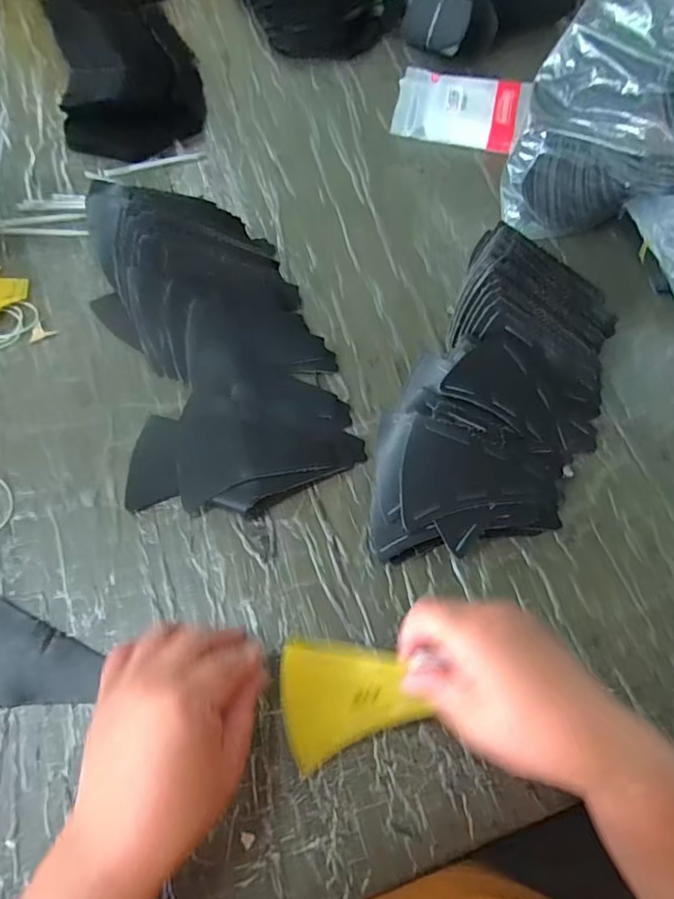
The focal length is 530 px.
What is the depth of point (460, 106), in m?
0.631
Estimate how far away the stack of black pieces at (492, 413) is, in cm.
44.3
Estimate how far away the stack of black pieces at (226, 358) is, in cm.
46.1
